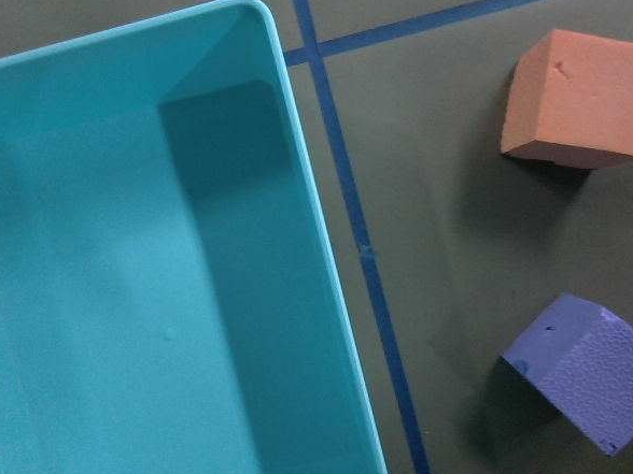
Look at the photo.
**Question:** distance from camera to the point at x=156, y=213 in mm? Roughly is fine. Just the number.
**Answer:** 336

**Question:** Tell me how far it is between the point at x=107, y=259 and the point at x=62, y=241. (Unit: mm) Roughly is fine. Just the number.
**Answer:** 32

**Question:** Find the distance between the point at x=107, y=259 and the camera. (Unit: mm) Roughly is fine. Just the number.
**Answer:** 338

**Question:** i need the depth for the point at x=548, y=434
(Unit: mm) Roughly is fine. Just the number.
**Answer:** 338

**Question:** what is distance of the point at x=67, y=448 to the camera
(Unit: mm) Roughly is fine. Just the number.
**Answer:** 345

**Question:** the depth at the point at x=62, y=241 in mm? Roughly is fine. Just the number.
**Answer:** 338

